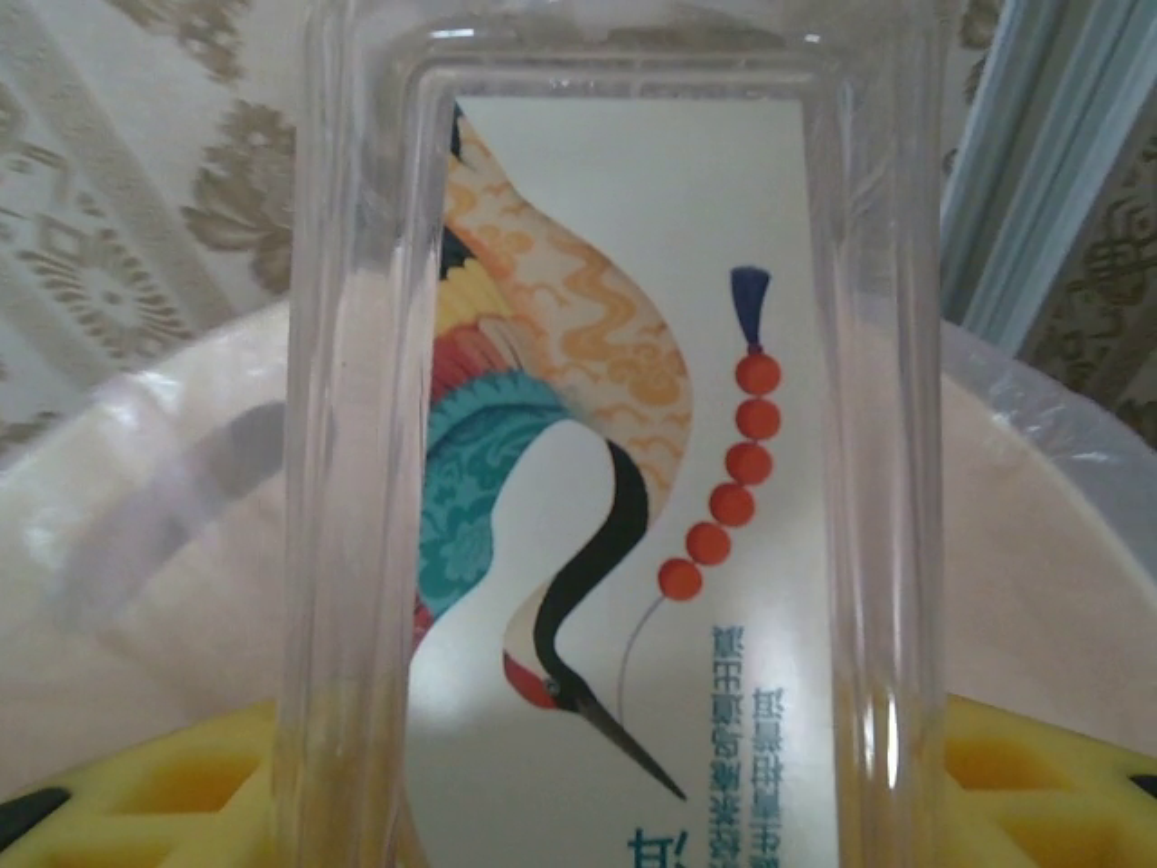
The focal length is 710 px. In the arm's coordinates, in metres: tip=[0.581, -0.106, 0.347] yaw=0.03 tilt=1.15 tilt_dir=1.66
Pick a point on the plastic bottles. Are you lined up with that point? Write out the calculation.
Plastic bottles: pixel (615, 454)
Going straight down, the gripper lands at: (592, 702)
Offset right in the picture ~ 0.007 m
Offset up in the picture ~ 0.008 m
Picture right, in the arm's axes = (cos(yaw), sin(yaw)) = (cos(0.03), sin(0.03)) = (1.000, 0.030)
Picture up, in the arm's axes = (-sin(yaw), cos(yaw)) = (-0.030, 1.000)
Move = offset right * picture right + offset up * picture up = 0.007 * (1.000, 0.030) + 0.008 * (-0.030, 1.000) = (0.007, 0.008) m
New position = tip + move = (0.581, -0.106) + (0.007, 0.008) = (0.588, -0.098) m
Distance to move = sqrt(0.007**2 + 0.008**2) = 0.011 m
Lined up (within 0.02 m)? 0.011 < 0.02, so yes
